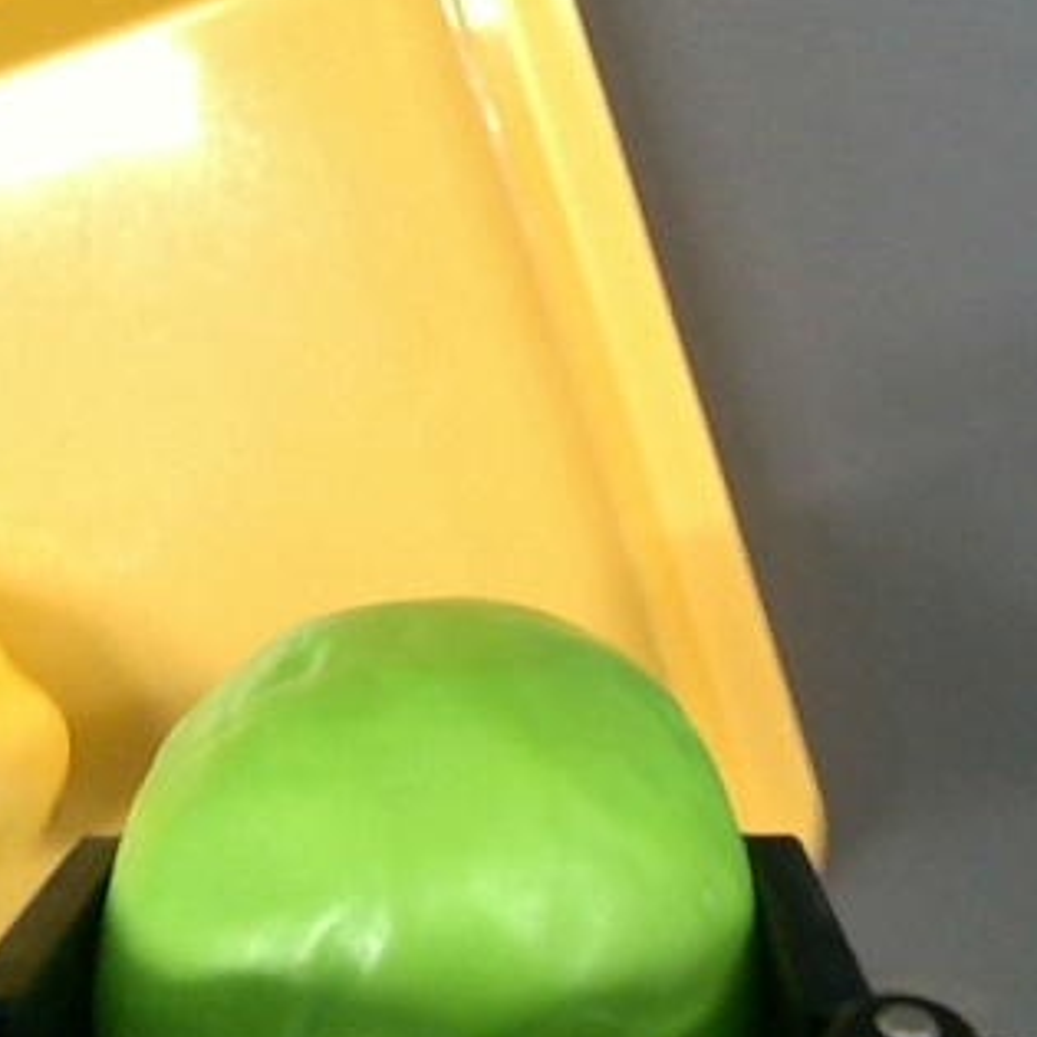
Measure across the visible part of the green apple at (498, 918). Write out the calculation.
Actual size ≈ 6.3 cm
Edges: (106, 918), (752, 918)
Size in the image = 752 - 106 = 646 px
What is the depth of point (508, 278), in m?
0.283
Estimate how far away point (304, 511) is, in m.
0.292
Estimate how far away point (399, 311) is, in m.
0.285
